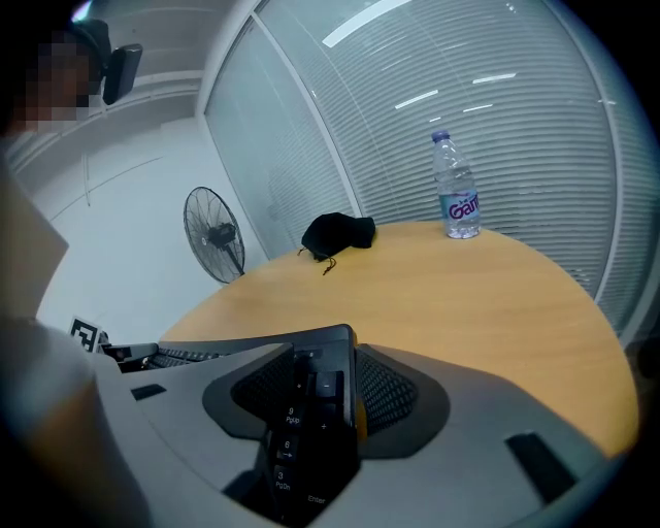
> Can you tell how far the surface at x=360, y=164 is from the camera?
557 millimeters
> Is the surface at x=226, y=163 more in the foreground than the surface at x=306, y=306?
No
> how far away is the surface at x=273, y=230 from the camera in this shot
1132 millimeters
